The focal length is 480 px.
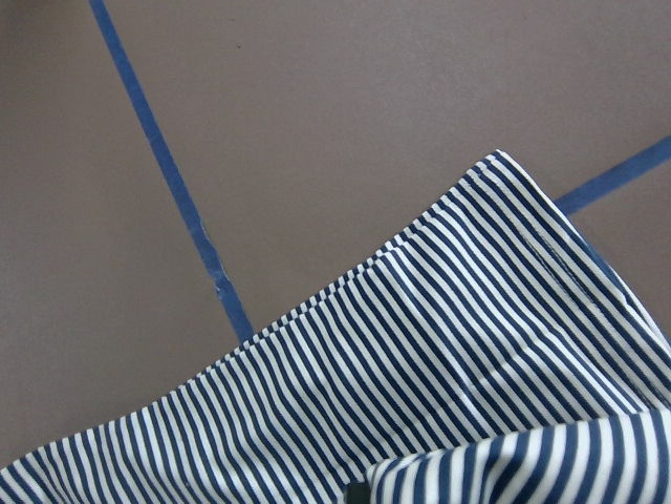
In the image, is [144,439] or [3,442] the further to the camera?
[3,442]

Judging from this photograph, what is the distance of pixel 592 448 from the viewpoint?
178 millimetres

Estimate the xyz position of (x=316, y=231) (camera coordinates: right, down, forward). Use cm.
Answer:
(-1.1, -1.0, 25.9)

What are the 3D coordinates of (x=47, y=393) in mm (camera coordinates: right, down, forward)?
(-165, 82, 277)

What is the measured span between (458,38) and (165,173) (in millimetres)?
186

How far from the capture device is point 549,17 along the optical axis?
0.847 ft

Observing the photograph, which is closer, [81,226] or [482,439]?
[482,439]

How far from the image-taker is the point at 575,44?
0.826 ft

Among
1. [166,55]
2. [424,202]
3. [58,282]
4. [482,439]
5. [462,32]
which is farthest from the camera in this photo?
[166,55]

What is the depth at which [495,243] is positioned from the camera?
0.229 metres

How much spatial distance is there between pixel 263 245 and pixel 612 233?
0.172m

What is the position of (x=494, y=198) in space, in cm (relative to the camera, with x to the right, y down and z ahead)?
(7.6, -2.5, 23.3)

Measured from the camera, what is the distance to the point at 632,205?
0.223m

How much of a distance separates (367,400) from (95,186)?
0.698ft

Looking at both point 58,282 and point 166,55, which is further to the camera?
point 166,55

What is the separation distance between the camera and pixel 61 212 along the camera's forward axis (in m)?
0.304

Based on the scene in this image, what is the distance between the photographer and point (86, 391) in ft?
0.888

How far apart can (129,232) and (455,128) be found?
196 millimetres

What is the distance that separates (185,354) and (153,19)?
0.730ft

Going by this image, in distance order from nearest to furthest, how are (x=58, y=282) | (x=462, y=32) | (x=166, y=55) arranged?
(x=462, y=32)
(x=58, y=282)
(x=166, y=55)

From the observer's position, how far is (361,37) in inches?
11.04

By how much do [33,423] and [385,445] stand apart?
0.664ft

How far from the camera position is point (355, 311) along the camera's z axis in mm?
235
